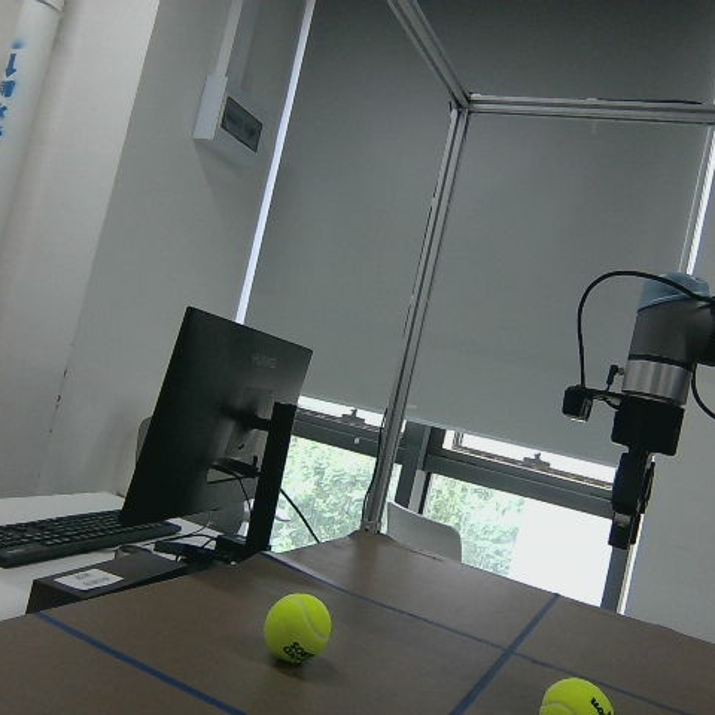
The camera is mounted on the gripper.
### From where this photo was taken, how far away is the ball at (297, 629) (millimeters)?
696 millimeters.

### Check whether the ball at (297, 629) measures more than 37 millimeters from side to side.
Yep.

